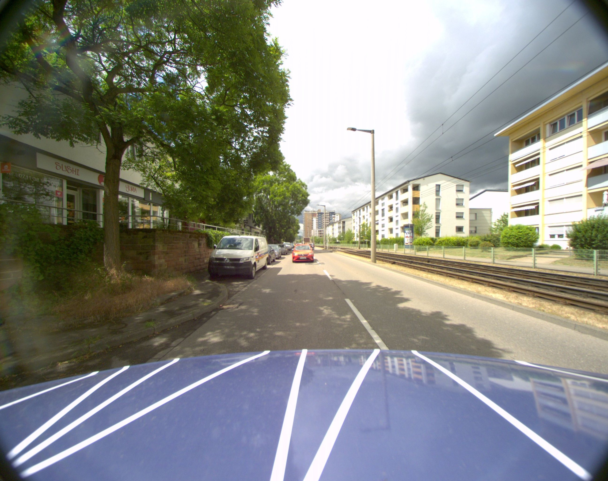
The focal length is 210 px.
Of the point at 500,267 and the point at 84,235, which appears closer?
the point at 84,235

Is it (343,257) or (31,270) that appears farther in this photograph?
(343,257)

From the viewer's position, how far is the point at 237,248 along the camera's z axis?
10.7 metres

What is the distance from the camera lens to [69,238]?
5.59 meters

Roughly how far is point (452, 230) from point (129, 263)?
49476 mm

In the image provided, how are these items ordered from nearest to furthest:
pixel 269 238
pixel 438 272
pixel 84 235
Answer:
pixel 84 235 < pixel 438 272 < pixel 269 238

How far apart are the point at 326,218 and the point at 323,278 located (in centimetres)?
3791

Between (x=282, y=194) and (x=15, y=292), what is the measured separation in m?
26.5

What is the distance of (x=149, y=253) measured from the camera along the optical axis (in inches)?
274

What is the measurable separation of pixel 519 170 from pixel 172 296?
36921 millimetres

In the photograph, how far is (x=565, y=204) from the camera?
20320 mm

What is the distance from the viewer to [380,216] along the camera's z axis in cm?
5730

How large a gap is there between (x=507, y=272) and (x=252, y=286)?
44.9 feet

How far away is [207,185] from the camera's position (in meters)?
4.05

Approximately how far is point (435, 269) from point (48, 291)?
16351mm

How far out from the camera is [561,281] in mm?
9238

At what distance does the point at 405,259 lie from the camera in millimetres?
20507

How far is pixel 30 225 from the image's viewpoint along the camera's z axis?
3.71 m

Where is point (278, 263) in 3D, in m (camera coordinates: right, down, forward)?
(-2.24, 1.68, 17.77)

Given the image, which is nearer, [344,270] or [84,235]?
[84,235]

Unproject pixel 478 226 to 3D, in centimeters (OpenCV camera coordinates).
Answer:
(3534, -324, 4350)

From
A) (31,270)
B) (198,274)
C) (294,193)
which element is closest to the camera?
(31,270)

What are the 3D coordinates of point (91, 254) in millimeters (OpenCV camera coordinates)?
(-6049, 329, 6050)
